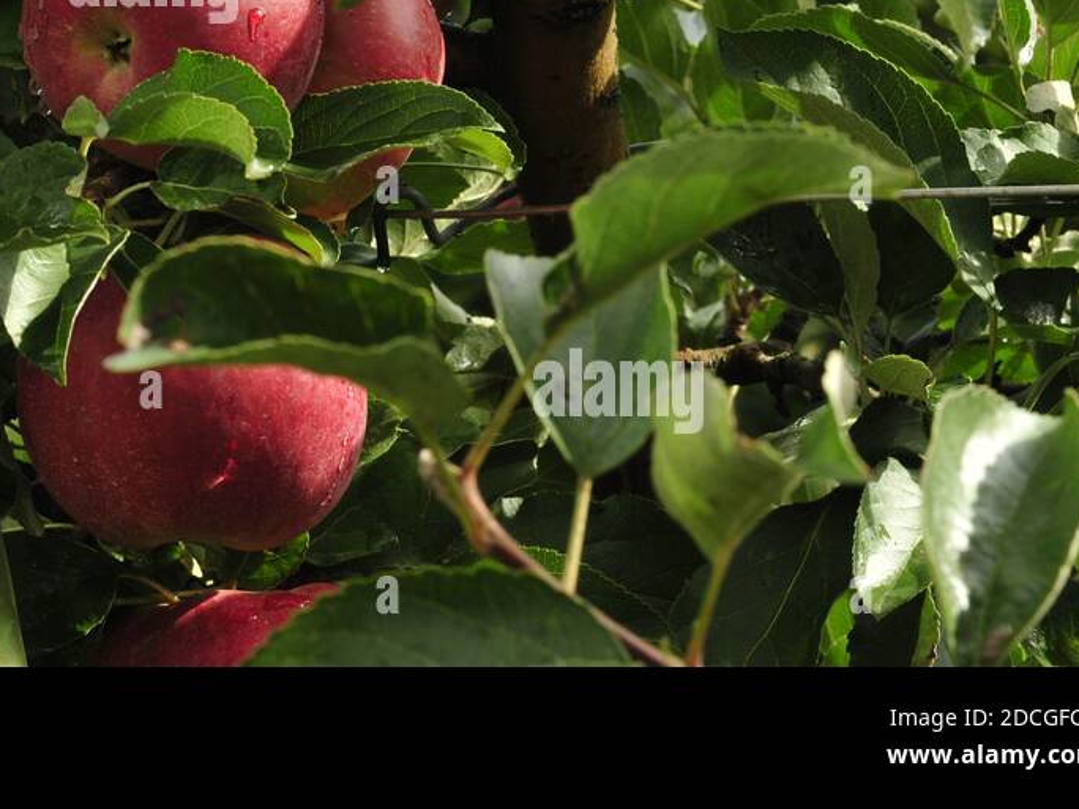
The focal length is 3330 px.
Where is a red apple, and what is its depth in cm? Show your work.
Location: (186, 443)
Endpoints: (18, 413), (355, 467)
Apparent size = sqrt((355 - 18)^2 + (467 - 413)^2) = 341 px
Actual size ≈ 8.1 cm
Depth = focal length * actual size / apparent size = 3330 * 8.1 / 341 = 79.1 cm
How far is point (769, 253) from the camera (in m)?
0.903
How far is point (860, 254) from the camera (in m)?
0.882
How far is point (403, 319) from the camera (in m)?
0.640
